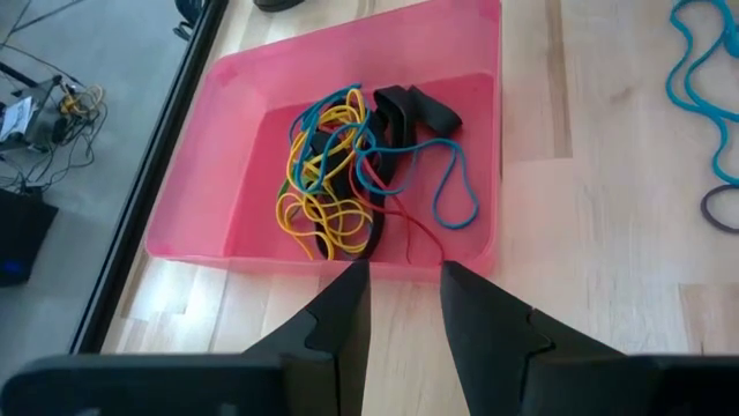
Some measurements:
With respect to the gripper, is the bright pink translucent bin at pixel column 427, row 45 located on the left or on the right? right
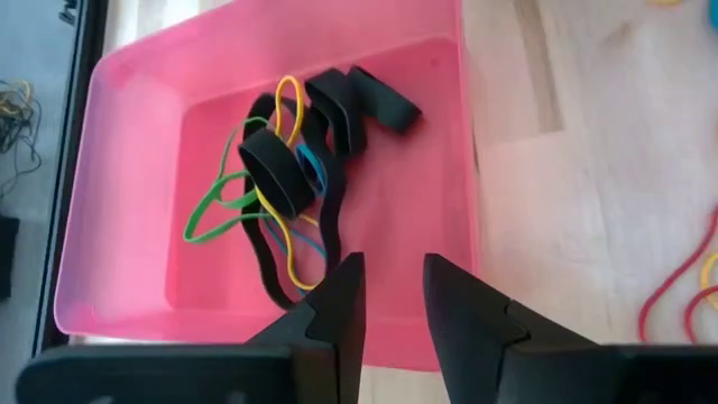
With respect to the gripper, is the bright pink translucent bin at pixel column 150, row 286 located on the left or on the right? left
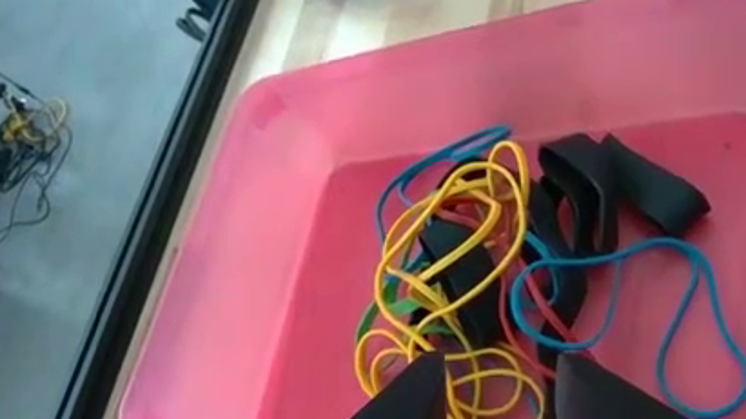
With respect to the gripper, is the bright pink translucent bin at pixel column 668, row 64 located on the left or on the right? right
